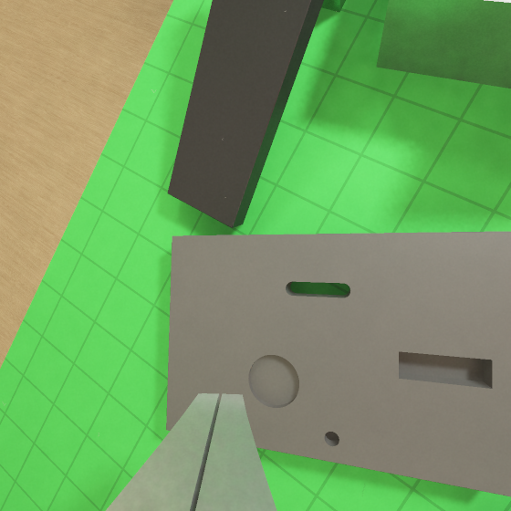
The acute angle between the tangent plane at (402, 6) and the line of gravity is 0°.
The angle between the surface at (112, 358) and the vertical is 90°.
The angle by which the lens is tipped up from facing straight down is 16°.
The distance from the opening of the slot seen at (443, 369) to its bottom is 1 cm.
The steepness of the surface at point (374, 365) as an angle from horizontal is 0°.
